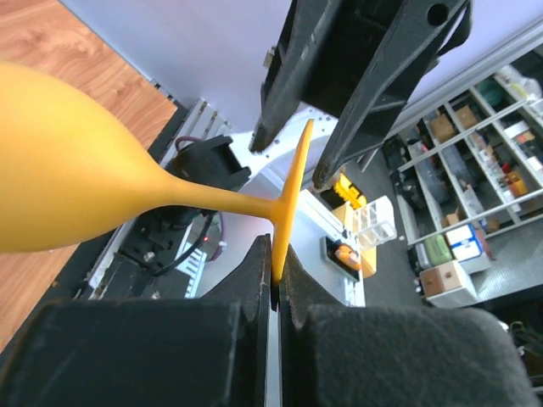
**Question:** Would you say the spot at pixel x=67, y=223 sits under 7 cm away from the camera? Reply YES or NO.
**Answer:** NO

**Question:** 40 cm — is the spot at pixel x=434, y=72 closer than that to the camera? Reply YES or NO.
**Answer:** NO

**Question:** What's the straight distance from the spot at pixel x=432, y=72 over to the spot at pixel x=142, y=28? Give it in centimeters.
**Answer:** I get 53.6 cm.

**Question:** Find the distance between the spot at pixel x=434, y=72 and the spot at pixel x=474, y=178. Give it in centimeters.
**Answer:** 435.0 cm

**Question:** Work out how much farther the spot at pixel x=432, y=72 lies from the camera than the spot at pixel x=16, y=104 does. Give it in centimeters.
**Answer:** Looks like 47.5 cm.

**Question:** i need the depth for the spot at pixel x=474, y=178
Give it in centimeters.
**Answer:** Somewhere near 427.6 cm.

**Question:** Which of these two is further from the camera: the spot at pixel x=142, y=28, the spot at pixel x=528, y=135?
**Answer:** It would be the spot at pixel x=528, y=135.

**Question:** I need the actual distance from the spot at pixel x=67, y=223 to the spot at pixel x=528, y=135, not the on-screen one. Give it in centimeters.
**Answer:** The distance is about 500.7 cm.

